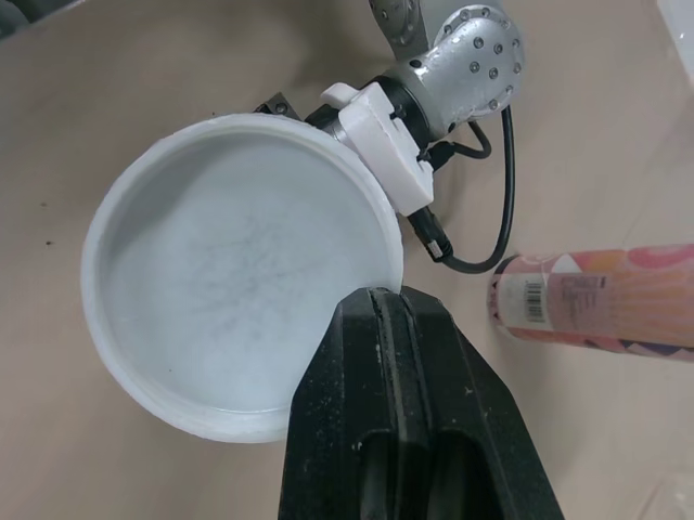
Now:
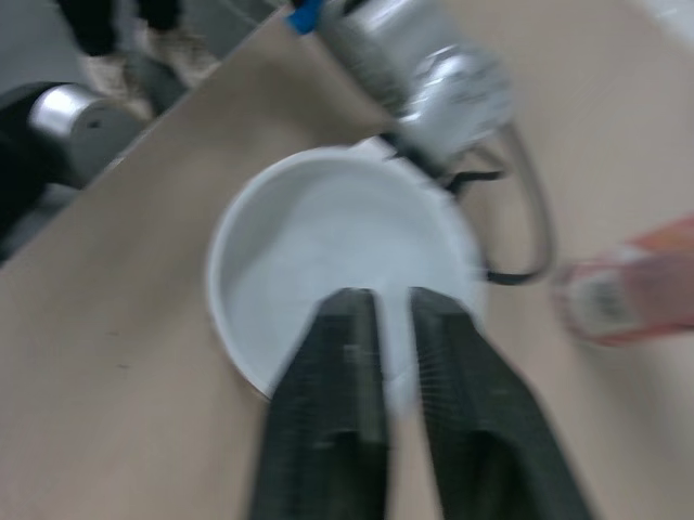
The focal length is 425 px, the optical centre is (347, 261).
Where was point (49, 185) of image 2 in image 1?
out of view
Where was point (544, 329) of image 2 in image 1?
[470, 308]
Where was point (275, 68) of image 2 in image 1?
out of view
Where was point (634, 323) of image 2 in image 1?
[547, 325]
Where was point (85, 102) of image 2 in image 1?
out of view
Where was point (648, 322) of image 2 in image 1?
[559, 328]
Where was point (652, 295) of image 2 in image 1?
[571, 307]
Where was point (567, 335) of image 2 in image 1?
[487, 318]
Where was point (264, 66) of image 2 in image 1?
out of view
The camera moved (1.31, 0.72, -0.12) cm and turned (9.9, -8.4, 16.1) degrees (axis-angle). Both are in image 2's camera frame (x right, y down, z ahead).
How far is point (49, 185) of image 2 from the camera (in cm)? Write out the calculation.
Match in image 1: out of view, so can't triangulate
Depth ~ 38.3 cm
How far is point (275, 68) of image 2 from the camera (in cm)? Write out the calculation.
Match in image 1: out of view, so can't triangulate
Depth ~ 29.7 cm
